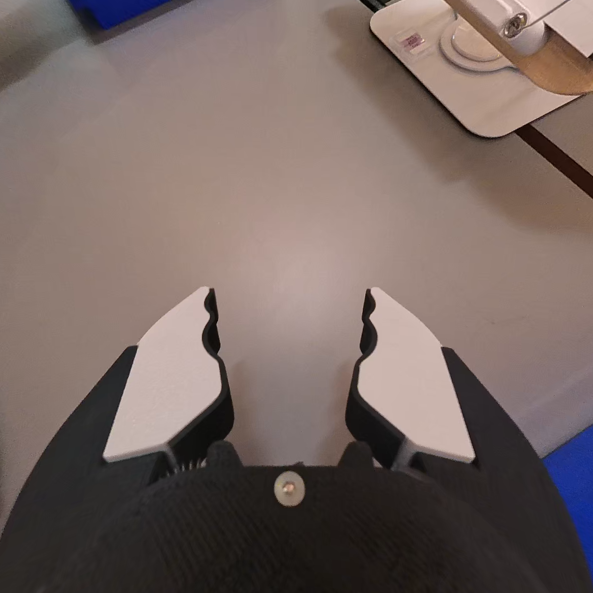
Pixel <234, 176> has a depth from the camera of 10.9 inches.
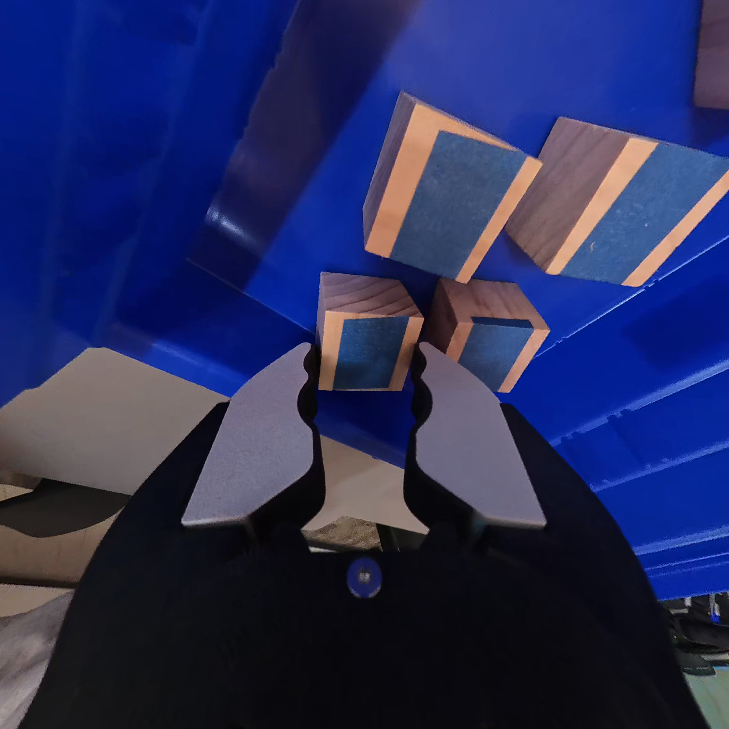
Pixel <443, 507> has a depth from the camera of 2.7 inches.
